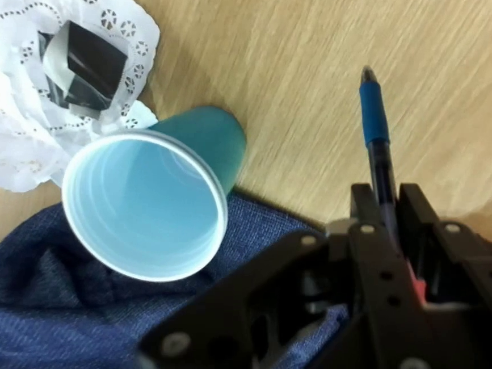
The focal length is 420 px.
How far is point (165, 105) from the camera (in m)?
0.349
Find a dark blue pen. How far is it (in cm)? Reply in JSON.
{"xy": [371, 101], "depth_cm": 19.8}
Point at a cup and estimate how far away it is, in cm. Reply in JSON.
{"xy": [150, 177], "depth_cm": 30.0}
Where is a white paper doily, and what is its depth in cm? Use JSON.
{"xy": [13, 137], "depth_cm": 33.7}
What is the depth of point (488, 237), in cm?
37.9
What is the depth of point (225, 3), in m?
0.313
